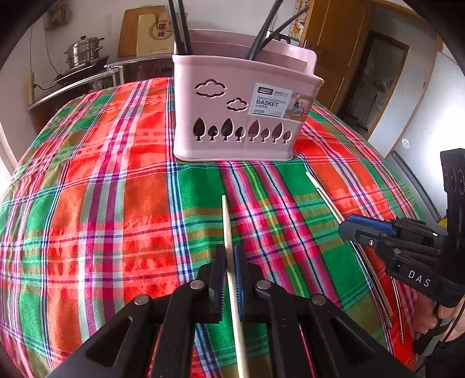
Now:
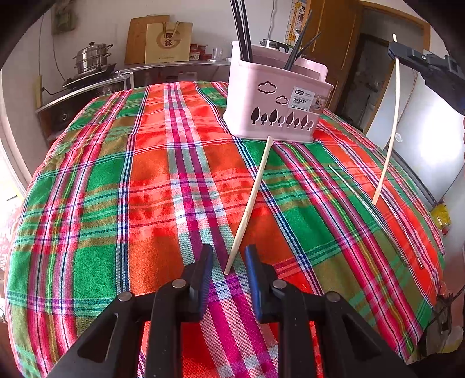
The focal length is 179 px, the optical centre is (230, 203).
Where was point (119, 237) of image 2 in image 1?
[42, 290]
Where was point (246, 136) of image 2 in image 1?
[191, 158]
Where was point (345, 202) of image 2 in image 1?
[315, 266]
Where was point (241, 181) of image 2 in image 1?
[152, 239]
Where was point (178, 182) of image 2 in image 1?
[85, 236]
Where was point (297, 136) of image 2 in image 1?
[269, 153]
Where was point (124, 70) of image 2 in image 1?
[113, 64]
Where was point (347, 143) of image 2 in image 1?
[342, 157]
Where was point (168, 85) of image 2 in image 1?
[140, 83]
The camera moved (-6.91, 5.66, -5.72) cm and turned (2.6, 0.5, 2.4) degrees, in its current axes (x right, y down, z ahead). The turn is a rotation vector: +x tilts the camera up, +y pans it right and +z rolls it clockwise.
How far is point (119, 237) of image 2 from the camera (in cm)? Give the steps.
Match in image 1: (42, 290)
Lens distortion: too large to triangulate
Estimated depth ≈ 12.2 cm
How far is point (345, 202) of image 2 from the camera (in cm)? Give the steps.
Match in image 1: (315, 266)
Lens distortion: too large to triangulate
Estimated depth ≈ 18.5 cm
